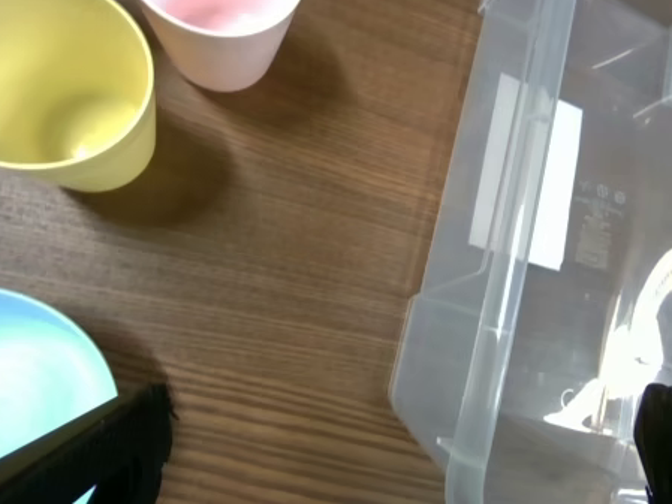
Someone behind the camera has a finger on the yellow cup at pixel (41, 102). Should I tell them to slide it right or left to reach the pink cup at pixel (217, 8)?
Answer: Right.
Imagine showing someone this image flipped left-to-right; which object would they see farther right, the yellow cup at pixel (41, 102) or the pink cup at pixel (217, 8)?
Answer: The yellow cup.
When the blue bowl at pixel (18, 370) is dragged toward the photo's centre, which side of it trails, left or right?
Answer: Left.
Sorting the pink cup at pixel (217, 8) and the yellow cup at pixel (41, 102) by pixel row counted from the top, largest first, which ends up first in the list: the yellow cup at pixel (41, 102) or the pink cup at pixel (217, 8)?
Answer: The yellow cup.
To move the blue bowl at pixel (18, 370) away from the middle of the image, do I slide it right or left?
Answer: Left.
